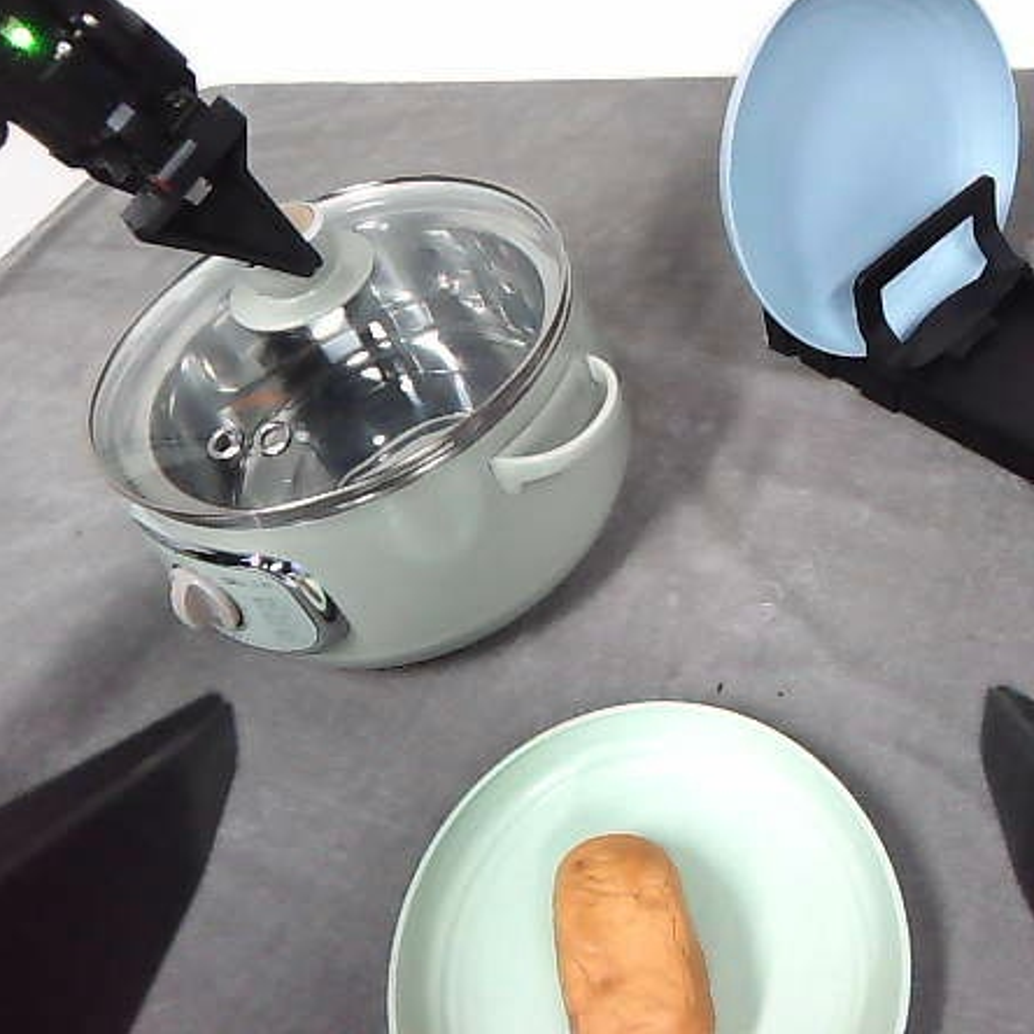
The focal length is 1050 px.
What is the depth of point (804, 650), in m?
0.494
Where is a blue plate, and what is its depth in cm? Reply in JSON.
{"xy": [872, 103], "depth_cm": 56.1}
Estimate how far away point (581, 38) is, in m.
0.883
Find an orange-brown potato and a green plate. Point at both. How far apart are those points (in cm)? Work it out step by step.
Orange-brown potato: at (632, 974), depth ≈ 36.6 cm
Green plate: at (788, 876), depth ≈ 42.2 cm
Difference in the image plane ≈ 6.5 cm
Depth difference = 42.2 − 36.6 = 5.6 cm
Total distance = √(difference in the image plane² + depth difference²) = √(6.5² + 5.6²) = 8.6 cm
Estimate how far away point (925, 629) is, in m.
0.486
